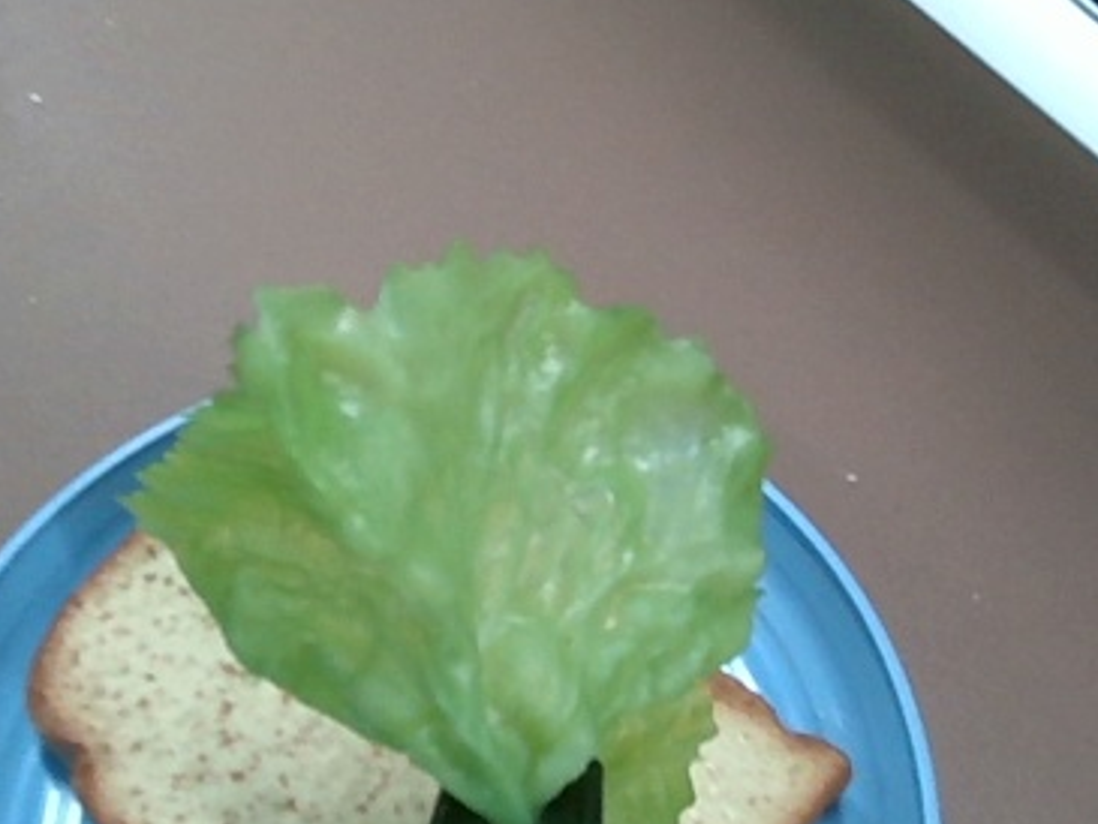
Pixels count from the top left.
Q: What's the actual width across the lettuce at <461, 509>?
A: Probably around 7.3cm.
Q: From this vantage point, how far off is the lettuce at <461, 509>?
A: The camera is 14.5cm from the lettuce at <461, 509>.
